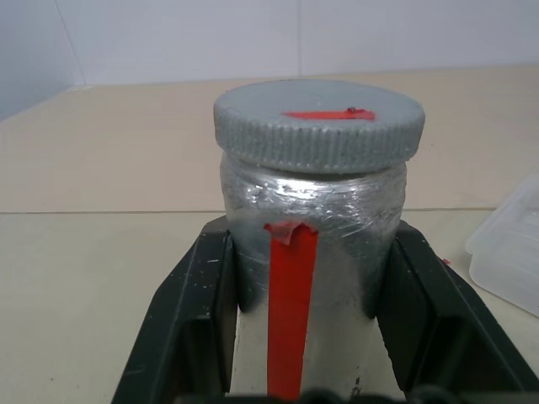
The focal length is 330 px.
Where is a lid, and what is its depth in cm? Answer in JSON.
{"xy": [322, 126], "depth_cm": 5.7}
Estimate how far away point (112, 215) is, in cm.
25.0
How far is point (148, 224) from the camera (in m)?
0.237
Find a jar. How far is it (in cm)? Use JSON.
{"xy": [317, 151], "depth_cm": 5.7}
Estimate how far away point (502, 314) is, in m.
0.153
